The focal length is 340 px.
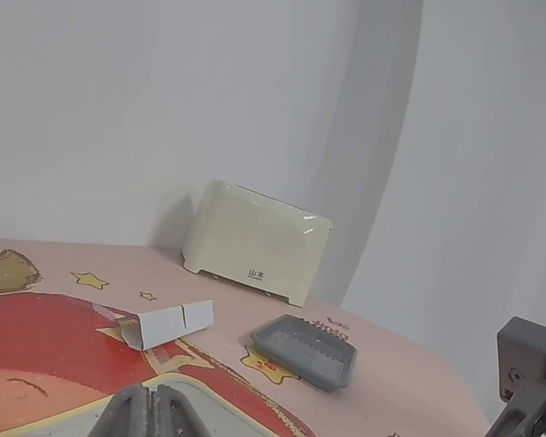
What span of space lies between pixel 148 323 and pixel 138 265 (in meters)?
0.232

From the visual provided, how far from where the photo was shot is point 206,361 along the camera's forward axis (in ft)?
0.872

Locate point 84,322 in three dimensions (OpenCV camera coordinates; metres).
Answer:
(-0.144, 0.085, 0.228)

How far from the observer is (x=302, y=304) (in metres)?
0.608

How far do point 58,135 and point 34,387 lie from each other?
12.33 inches

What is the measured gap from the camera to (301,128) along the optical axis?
3.978ft

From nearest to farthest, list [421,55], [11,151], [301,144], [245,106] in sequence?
[11,151] → [245,106] → [301,144] → [421,55]

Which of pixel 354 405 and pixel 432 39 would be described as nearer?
pixel 354 405

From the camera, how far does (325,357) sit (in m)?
0.394

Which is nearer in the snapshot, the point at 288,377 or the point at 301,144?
the point at 288,377

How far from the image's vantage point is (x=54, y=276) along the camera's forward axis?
279mm

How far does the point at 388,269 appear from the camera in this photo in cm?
136.0

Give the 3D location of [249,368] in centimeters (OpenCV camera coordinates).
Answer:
(-1.5, 13.3, 29.1)

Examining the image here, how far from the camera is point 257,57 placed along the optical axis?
75.6 centimetres

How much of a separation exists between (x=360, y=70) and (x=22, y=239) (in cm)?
172.3

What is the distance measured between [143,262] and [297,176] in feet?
3.121

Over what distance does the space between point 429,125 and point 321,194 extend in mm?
567

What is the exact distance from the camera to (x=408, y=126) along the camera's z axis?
1386mm

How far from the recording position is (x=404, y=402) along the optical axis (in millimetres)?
354

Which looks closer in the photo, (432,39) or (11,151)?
(11,151)

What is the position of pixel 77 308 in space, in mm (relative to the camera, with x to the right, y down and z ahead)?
(-160, 78, 243)

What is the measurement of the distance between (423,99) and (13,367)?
5.151 ft

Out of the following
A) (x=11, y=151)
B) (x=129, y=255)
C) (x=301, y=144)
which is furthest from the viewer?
(x=301, y=144)
